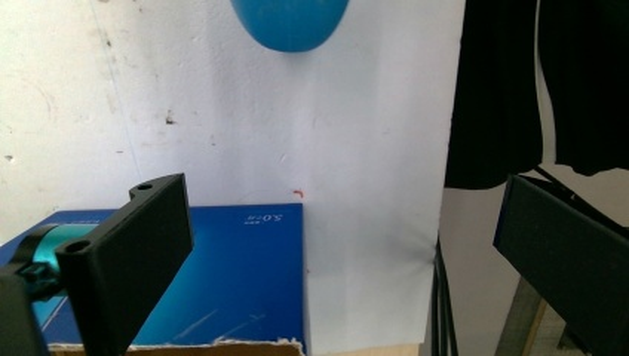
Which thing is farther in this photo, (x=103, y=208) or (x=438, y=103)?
(x=103, y=208)

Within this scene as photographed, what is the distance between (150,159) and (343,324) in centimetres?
28.4

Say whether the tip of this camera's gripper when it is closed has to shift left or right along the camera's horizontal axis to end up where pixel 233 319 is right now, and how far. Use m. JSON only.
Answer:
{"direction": "left", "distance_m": 0.057}

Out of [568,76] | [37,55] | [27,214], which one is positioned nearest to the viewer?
[37,55]

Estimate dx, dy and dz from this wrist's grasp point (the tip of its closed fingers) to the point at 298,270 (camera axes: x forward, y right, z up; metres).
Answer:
(0.114, -0.021, -0.058)

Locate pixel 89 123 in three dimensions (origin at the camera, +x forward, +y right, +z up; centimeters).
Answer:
(28.6, -20.1, 4.9)

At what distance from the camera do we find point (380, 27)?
266mm

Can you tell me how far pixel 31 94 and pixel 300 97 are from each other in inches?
9.08

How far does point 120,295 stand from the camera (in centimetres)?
6.7

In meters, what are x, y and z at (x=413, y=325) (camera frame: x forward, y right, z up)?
(0.393, 0.121, -0.181)

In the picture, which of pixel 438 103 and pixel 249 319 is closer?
pixel 249 319

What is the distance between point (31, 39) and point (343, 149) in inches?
10.76

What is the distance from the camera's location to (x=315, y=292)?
0.37 m

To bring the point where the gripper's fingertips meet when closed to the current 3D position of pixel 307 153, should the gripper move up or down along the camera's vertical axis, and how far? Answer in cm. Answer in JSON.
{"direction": "up", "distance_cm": 3.1}

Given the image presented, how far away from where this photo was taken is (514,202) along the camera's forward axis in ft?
0.30

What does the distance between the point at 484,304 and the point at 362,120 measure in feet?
4.02

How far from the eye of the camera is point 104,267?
6.2 cm

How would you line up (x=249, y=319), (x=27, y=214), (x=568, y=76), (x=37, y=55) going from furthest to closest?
1. (x=568, y=76)
2. (x=27, y=214)
3. (x=37, y=55)
4. (x=249, y=319)

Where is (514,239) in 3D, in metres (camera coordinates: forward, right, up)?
(0.091, 0.056, -0.017)

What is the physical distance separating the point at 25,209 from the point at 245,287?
0.26 metres

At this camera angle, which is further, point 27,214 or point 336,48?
point 27,214

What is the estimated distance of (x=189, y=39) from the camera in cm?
26.3

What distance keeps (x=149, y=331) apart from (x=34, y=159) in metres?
0.23

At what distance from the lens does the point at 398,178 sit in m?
0.32

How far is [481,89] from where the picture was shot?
383mm

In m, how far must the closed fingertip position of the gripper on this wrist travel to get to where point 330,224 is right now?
0.23

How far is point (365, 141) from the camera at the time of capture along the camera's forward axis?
0.992 ft
